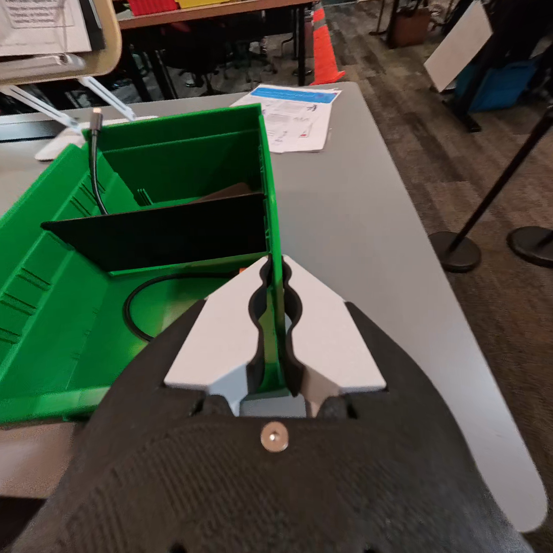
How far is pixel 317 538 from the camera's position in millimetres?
38

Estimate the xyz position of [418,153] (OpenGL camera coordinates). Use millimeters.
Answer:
(995, 862, -1621)

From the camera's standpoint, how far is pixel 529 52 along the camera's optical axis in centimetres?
156.8

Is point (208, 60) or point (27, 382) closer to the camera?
point (27, 382)

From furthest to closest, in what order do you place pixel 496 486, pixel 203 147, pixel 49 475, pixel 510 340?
pixel 510 340
pixel 203 147
pixel 49 475
pixel 496 486

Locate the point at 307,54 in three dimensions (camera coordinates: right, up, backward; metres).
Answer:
(0.427, 3.068, -3.199)

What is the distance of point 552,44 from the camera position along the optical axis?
1.58 m

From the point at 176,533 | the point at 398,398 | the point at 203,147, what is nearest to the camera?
the point at 176,533

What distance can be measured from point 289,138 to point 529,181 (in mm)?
1773

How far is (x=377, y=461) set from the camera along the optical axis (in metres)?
0.05

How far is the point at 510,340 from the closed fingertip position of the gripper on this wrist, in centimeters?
117.0

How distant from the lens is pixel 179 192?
1.083 ft

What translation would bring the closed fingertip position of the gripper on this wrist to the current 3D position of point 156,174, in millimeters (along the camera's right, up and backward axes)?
(-159, 120, -156)

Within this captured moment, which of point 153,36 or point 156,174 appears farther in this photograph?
point 153,36

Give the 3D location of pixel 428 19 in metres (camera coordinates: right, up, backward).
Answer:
(1.901, 3.211, -2.898)

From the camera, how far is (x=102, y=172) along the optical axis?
0.904ft

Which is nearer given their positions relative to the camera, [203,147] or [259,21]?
[203,147]

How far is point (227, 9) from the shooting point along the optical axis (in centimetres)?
118.2

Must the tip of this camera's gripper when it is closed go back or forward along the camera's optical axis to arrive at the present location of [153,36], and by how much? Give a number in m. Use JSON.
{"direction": "forward", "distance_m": 1.247}

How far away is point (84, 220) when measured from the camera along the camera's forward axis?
0.20m

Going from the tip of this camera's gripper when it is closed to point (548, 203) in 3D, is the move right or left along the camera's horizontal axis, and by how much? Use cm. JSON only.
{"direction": "right", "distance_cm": 147.7}

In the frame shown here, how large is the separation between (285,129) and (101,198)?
34.3 centimetres

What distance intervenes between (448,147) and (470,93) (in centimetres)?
49.9

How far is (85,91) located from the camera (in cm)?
152.4

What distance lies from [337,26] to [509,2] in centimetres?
382.3

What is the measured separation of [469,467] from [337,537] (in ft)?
0.11

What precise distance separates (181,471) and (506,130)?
8.597 feet
